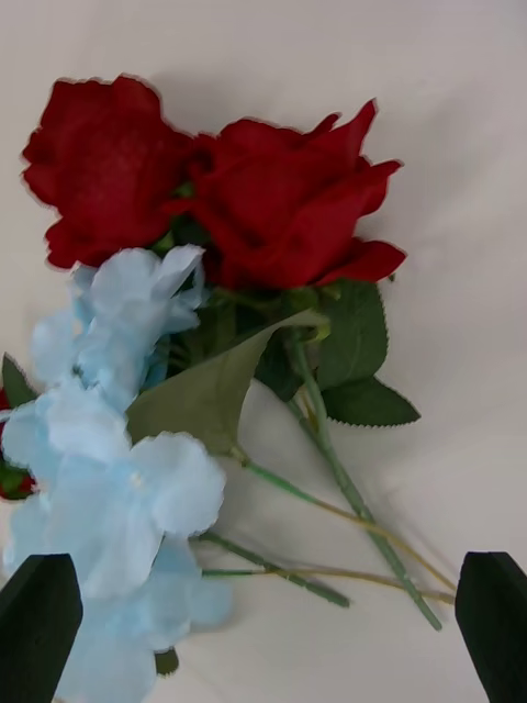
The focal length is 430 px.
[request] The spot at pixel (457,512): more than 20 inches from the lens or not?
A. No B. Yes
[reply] A. No
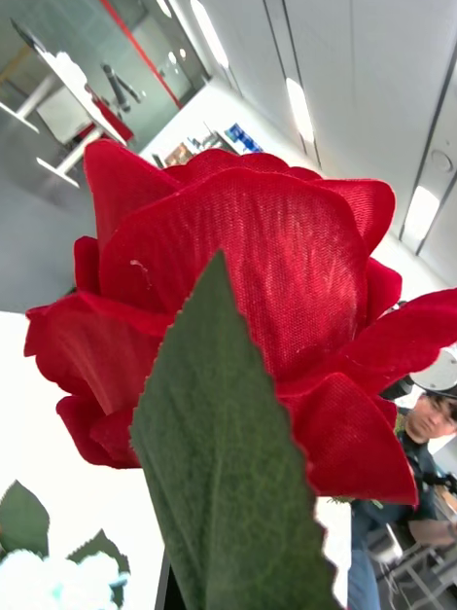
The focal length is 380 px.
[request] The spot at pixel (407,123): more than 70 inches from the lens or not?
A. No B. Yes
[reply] B. Yes
